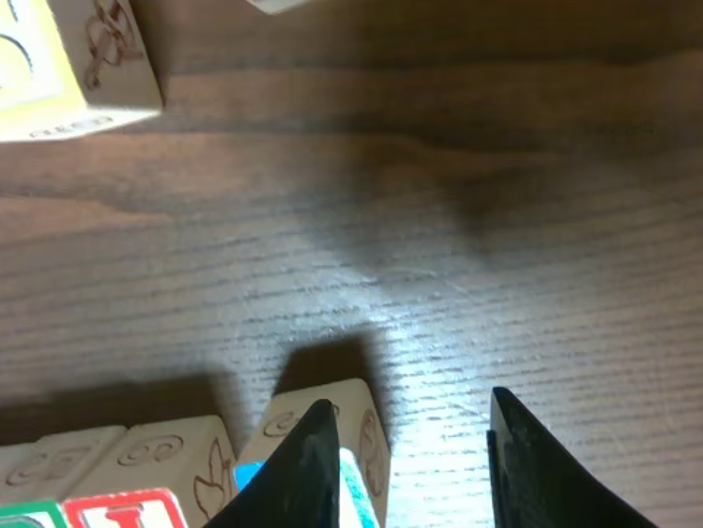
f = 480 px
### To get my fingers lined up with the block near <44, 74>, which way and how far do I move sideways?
About 6.7cm to the left, I think.

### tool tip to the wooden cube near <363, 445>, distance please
The gap is 3.1cm.

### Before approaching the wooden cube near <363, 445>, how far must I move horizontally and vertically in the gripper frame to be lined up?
Shift 0.9cm to the left and 2.2cm down.

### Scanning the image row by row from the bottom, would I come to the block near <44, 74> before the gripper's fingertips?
No.

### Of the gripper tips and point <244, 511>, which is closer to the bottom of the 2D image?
Point <244, 511> is closer to the bottom edge than the gripper tips.

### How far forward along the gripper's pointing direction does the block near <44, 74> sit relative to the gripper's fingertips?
2.3cm from the fingertips.

